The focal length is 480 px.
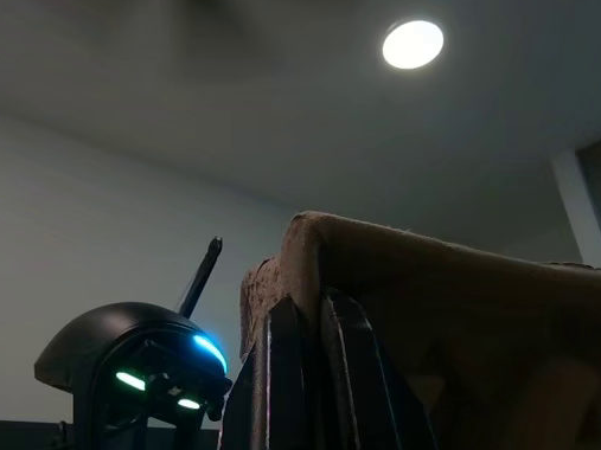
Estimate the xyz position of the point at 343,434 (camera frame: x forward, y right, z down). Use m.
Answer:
(0.070, 0.006, 0.030)

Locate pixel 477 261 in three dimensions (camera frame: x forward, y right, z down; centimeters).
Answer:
(11.5, 4.1, 0.9)

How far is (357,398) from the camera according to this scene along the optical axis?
0.07 meters

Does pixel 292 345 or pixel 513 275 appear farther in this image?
pixel 513 275

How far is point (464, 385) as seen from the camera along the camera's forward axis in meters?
0.13

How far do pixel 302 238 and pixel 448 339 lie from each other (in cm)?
5.3

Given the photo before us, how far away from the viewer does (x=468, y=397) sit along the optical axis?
13.2 centimetres

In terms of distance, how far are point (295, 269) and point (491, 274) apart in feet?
0.17

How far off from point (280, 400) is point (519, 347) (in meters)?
0.09

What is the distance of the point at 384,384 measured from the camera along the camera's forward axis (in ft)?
0.24

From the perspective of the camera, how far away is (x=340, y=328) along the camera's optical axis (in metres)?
0.08

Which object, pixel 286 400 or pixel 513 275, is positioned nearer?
pixel 286 400

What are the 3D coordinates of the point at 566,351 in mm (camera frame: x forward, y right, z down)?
(138, 74, 35)

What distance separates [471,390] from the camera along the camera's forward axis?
131mm

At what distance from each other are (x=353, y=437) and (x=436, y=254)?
5.4 cm

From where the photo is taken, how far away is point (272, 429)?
0.07 metres

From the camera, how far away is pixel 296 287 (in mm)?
96

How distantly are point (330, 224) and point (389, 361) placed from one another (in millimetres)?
34

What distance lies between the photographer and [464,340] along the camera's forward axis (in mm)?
127
